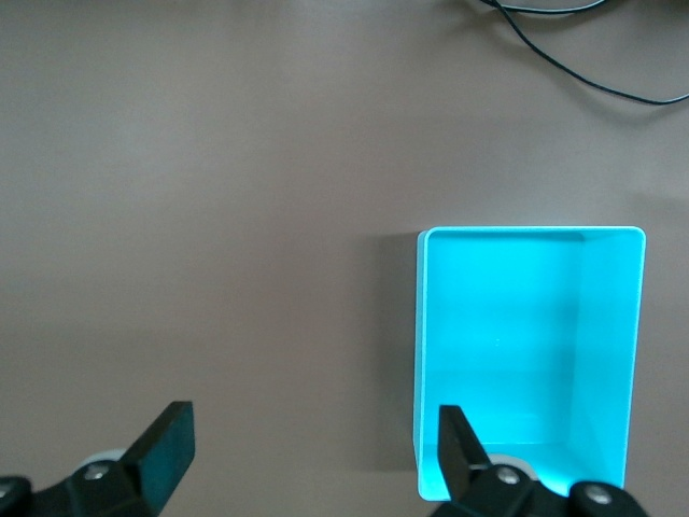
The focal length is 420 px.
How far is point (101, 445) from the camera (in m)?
0.579
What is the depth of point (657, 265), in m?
0.551
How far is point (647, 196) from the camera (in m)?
0.540
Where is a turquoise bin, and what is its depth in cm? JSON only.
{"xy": [528, 311], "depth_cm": 55.6}
